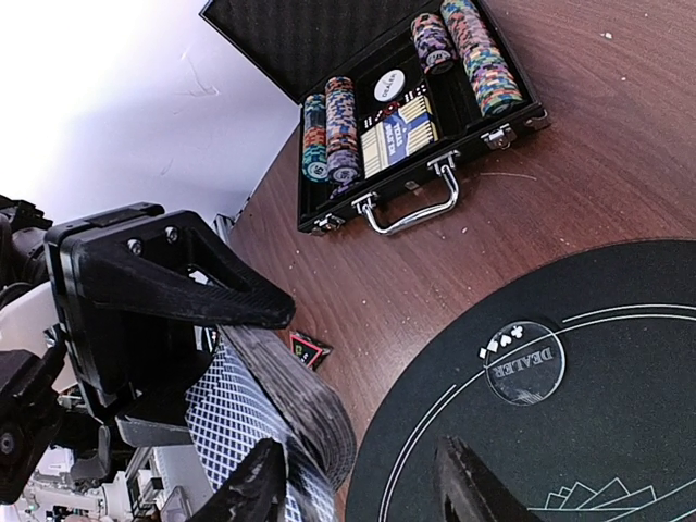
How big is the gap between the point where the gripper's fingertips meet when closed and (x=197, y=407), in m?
0.08

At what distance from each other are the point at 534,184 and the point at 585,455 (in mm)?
211

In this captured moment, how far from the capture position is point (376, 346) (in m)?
0.35

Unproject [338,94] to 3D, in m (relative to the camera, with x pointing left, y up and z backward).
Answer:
(0.018, 0.205, -0.431)

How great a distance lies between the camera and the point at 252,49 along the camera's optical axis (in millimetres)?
450

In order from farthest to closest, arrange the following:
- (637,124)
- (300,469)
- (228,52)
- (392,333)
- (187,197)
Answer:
(187,197) → (228,52) → (392,333) → (637,124) → (300,469)

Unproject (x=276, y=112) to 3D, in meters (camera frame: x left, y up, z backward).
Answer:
(0.133, 0.254, -0.604)

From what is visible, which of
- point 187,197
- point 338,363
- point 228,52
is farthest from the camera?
point 187,197

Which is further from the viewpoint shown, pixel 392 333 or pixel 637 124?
pixel 392 333

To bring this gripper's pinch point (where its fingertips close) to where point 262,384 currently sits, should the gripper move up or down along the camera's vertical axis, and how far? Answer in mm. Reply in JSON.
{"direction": "up", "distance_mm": 22}

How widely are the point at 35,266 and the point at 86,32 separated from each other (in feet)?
1.54

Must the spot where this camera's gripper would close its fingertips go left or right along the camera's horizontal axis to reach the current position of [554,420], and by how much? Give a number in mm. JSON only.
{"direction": "right", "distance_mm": 140}

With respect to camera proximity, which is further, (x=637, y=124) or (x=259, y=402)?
(x=637, y=124)

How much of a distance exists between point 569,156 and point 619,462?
0.23 metres

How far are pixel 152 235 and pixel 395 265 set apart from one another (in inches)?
10.10

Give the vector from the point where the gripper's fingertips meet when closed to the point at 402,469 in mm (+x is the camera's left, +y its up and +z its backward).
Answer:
(-42, -131, -195)

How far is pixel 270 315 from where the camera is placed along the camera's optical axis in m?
0.12

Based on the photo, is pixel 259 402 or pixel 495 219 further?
pixel 495 219

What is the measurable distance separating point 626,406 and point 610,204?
0.14 m

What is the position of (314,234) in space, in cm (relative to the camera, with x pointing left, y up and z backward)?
(4.6, 2.8, -44.3)

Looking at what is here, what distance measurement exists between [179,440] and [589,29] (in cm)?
43.7

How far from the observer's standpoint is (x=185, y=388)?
153 mm

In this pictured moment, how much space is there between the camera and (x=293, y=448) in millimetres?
80

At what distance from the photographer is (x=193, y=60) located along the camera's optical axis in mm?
486

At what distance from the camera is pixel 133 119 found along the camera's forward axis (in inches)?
19.79

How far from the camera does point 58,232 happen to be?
0.11 m

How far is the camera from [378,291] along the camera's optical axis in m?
0.36
